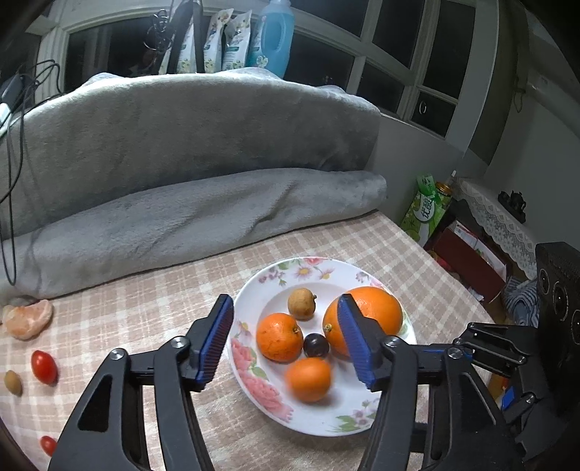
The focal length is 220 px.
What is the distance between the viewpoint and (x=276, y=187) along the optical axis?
0.936ft

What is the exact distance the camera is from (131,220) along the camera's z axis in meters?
0.19

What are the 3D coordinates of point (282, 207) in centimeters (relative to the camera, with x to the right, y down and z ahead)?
(-0.4, -4.6, 30.0)

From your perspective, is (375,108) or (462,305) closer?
(462,305)

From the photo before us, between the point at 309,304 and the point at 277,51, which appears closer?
the point at 309,304

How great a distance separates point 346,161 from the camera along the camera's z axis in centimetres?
37.0

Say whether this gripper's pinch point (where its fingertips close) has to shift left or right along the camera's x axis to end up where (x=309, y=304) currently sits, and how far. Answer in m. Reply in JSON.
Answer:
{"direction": "right", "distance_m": 0.022}

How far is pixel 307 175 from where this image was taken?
0.31m

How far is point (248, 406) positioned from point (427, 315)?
244mm

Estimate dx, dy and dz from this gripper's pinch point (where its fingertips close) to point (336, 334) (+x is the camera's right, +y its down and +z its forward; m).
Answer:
(0.041, 0.040, 0.034)

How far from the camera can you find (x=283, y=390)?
0.15 meters

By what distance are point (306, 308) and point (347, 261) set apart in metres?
0.12

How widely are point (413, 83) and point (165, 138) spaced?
2.02 meters

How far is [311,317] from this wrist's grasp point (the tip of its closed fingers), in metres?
0.10

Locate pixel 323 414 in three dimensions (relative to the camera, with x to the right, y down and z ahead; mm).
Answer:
(28, 131, 129)

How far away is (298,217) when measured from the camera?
31.3cm

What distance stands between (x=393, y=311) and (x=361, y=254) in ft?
0.52

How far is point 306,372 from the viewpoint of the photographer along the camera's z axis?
0.14 m

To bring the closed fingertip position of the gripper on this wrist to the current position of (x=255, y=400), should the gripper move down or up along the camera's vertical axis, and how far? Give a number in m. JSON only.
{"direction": "down", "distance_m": 0.073}

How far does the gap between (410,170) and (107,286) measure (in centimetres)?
69.9

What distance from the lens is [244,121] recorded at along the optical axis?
0.763 ft

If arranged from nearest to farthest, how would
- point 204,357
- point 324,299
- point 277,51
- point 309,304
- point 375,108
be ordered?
point 204,357, point 309,304, point 324,299, point 375,108, point 277,51

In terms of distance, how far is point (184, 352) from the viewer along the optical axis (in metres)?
0.07

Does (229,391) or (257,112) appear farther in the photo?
(257,112)

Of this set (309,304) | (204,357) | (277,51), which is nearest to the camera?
(204,357)

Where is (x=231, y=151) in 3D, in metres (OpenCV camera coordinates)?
(-0.066, -0.109, 0.250)

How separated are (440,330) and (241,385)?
253 mm
